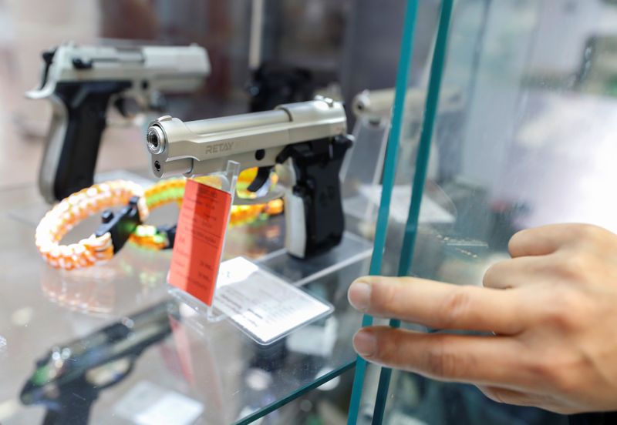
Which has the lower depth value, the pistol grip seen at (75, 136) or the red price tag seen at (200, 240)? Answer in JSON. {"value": "red price tag"}
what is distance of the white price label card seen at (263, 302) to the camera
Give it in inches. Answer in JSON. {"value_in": 17.8}
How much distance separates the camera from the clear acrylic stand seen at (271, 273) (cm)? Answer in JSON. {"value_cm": 49.1}
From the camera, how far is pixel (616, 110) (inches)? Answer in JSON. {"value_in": 14.5}
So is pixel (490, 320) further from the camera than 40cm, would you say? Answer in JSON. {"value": false}
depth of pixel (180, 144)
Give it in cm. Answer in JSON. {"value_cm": 39.0}
